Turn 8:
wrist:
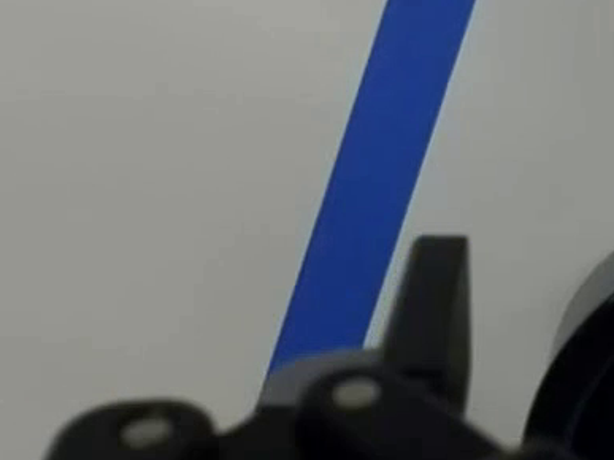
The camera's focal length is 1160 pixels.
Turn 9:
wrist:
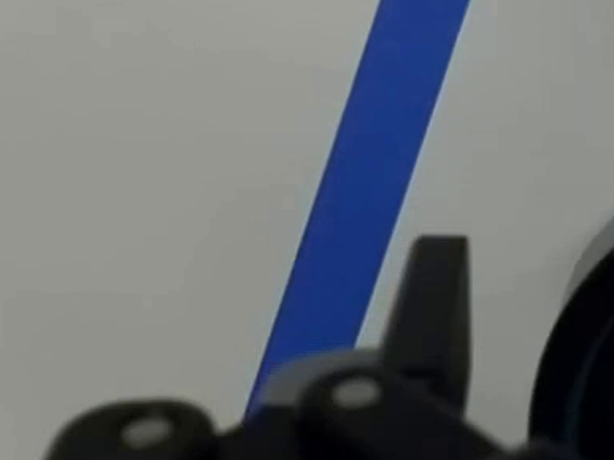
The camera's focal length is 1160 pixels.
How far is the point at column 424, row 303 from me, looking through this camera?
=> Approx. 0.137m.
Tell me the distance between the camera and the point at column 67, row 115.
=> Approx. 0.346m.
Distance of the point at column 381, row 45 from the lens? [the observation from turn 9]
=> Approx. 0.321m.
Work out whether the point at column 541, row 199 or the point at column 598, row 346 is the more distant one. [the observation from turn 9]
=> The point at column 541, row 199.
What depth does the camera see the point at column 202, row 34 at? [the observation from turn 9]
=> Approx. 0.333m.
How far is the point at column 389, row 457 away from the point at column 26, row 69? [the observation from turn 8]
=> Approx. 0.268m.
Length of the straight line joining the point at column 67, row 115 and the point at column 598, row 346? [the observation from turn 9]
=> Approx. 0.175m.
